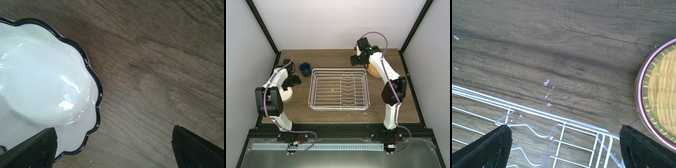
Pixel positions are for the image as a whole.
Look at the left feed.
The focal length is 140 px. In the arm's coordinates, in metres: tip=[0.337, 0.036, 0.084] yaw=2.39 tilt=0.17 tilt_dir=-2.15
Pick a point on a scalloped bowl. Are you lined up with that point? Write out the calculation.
Scalloped bowl: at (42, 88)
Going straight down, the gripper lands at: (115, 97)
Offset right in the picture ~ -0.089 m
Offset up in the picture ~ 0.014 m
Picture right, in the arm's axes = (cos(yaw), sin(yaw)) = (cos(2.39), sin(2.39)) = (-0.731, 0.683)
Picture up, in the arm's axes = (-sin(yaw), cos(yaw)) = (-0.683, -0.731)
Move = offset right * picture right + offset up * picture up = -0.089 * (-0.731, 0.683) + 0.014 * (-0.683, -0.731) = (0.055, -0.071) m
Goal = tip + move = (0.337, 0.036) + (0.055, -0.071) = (0.392, -0.035) m
Length of the move = sqrt(0.055**2 + (-0.071)**2) = 0.090 m
Lined up (within 0.02 m)? 0.090 >= 0.02, so no
